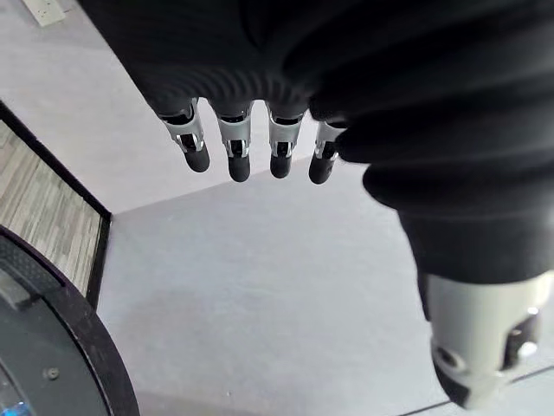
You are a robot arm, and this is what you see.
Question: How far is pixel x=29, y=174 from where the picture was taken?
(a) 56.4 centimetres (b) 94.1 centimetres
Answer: b

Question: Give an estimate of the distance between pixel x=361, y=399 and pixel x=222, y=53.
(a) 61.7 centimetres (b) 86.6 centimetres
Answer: b

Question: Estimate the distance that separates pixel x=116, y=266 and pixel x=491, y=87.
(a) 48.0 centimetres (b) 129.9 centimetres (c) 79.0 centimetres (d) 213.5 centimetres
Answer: b

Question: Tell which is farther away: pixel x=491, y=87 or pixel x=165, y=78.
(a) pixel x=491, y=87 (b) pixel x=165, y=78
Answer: b

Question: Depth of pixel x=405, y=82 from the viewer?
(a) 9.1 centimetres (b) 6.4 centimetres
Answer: a

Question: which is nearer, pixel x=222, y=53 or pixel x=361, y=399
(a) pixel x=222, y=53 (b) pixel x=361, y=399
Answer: a

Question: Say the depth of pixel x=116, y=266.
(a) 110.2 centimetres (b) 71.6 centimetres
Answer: a

